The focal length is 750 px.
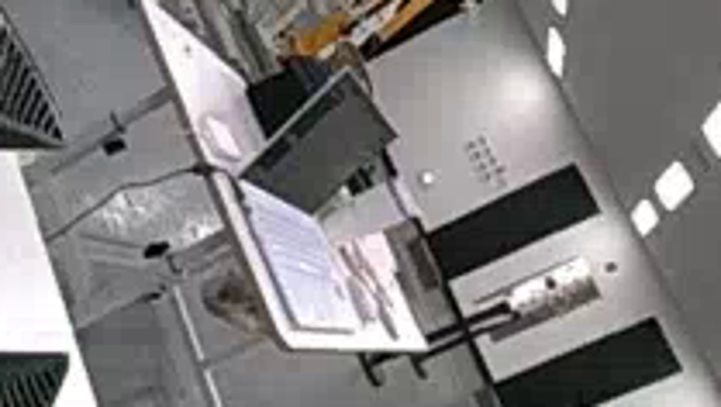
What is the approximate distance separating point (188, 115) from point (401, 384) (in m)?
4.54

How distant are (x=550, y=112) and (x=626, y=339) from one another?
273.2 cm

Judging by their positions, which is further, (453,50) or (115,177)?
(453,50)

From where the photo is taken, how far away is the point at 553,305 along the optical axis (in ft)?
28.59

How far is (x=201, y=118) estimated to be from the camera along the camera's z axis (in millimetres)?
1108

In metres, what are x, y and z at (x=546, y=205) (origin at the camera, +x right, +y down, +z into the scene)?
(2.106, 0.030, 8.744)

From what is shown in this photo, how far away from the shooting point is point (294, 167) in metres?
1.21

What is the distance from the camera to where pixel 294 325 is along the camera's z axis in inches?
41.20

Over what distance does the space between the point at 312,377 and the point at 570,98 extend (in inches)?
236.93

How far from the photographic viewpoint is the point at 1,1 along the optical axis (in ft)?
7.48

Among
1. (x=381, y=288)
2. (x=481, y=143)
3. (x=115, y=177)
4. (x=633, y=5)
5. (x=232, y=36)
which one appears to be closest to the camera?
(x=381, y=288)

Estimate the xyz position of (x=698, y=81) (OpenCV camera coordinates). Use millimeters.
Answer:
(2266, -820, 5260)

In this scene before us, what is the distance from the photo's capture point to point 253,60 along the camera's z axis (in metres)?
5.18

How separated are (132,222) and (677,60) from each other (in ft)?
14.23

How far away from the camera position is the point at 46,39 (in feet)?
8.04

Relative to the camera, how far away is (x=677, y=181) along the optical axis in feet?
21.77

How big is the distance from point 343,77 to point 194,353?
4.427 ft

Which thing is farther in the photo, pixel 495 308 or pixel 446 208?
pixel 446 208

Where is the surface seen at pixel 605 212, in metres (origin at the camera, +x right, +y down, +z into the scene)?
(2.743, 0.109, 8.672)

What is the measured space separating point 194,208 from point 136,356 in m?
1.05

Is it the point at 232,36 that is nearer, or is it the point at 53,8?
the point at 53,8

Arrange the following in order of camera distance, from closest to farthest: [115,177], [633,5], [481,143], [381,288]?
[381,288] → [115,177] → [633,5] → [481,143]

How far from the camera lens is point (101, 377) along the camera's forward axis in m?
1.83
